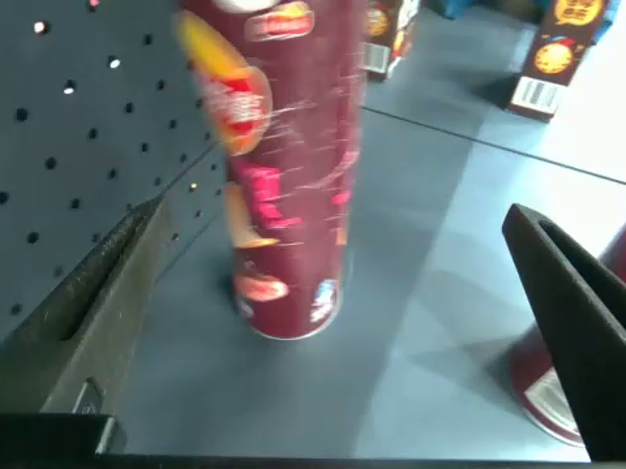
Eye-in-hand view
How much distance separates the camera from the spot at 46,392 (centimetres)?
6.6
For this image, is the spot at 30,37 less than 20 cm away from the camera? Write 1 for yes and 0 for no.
1
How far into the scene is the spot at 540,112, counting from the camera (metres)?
0.436
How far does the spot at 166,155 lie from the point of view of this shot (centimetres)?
24.9
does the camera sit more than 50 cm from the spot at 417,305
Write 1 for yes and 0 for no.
0
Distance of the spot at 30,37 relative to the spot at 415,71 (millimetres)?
440
